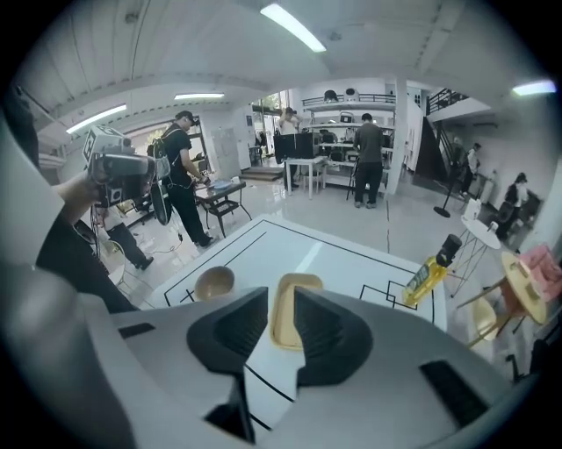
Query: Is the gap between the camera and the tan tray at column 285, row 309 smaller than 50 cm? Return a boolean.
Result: True
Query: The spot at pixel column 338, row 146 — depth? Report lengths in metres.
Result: 2.411 m.
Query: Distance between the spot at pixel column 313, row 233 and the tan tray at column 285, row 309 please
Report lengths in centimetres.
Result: 30.1 cm.
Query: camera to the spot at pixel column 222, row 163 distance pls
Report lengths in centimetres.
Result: 418.0 cm.
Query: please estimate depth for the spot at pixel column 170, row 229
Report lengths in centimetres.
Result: 220.3 cm.
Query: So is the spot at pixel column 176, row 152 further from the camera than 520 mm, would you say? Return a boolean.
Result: True
